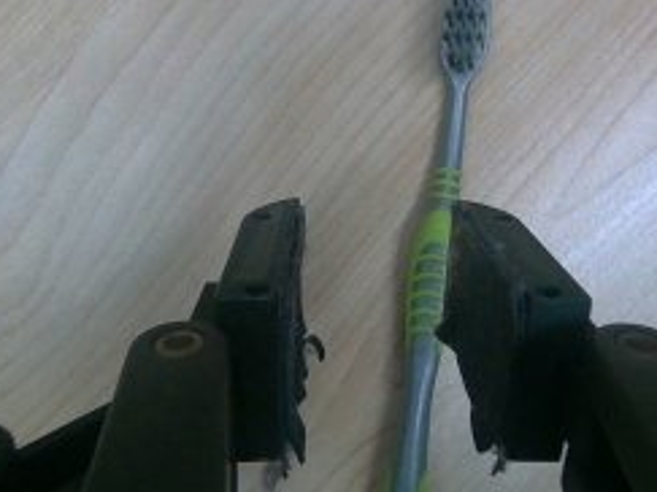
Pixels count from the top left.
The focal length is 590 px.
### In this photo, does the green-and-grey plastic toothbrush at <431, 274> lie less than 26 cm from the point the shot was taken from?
yes

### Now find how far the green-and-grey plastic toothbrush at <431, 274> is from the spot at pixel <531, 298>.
The real-world distance between the spot at pixel <531, 298> and the green-and-grey plastic toothbrush at <431, 274> is approximately 8.1 cm.

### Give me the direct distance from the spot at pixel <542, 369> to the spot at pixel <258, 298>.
In the real scene, the spot at pixel <542, 369> and the spot at pixel <258, 298> are separated by 3.8 cm, point to point.

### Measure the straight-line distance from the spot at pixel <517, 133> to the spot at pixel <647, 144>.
The Euclidean distance from the spot at pixel <517, 133> to the spot at pixel <647, 144> measures 3.7 cm.

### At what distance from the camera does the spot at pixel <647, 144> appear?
The distance between the lens and the spot at pixel <647, 144> is 16.6 cm.

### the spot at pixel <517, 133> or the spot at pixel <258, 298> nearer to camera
Of the spot at pixel <517, 133> and the spot at pixel <258, 298>, the shallower in depth is the spot at pixel <258, 298>.

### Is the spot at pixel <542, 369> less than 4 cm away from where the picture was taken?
no

